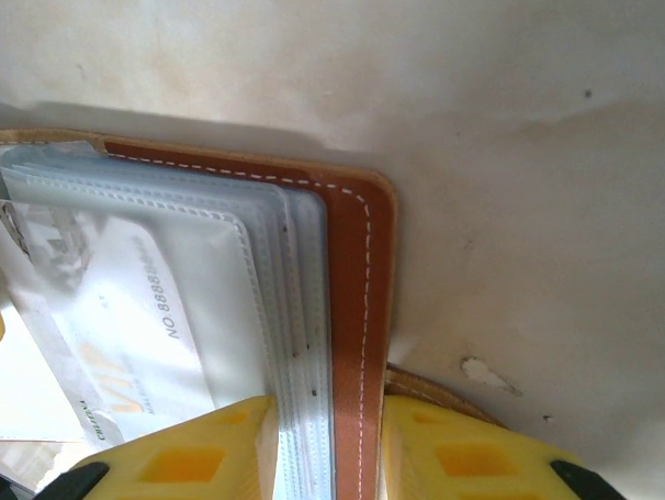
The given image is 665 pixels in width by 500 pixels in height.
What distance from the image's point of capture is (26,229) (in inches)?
3.36

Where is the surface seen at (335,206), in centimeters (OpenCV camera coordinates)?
(0.0, -0.7, 6.7)

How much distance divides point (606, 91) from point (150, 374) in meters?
0.099

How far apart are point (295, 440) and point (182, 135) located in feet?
0.222

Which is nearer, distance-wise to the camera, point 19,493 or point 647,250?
point 647,250

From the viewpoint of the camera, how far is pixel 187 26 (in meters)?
0.067

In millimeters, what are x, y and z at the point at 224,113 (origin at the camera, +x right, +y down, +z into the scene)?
(-18, -23, 72)

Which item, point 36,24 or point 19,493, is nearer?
point 36,24

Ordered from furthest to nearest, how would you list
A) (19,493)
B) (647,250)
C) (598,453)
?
1. (19,493)
2. (598,453)
3. (647,250)

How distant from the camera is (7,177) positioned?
81 millimetres

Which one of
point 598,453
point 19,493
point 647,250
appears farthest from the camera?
point 19,493

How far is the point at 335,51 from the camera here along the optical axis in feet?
0.197

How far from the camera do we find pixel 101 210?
0.076 meters

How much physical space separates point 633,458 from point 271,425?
0.065 meters

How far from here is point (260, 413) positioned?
0.079 m

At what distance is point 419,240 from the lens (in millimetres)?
70

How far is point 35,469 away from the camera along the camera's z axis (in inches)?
9.36

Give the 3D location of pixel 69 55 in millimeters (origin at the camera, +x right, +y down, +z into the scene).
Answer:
(-49, -36, 79)

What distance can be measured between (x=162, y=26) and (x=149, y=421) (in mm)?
92

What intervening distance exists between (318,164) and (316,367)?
0.129ft

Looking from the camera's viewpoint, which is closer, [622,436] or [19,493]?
[622,436]

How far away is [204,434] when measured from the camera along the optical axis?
0.072 meters

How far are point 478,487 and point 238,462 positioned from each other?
34mm
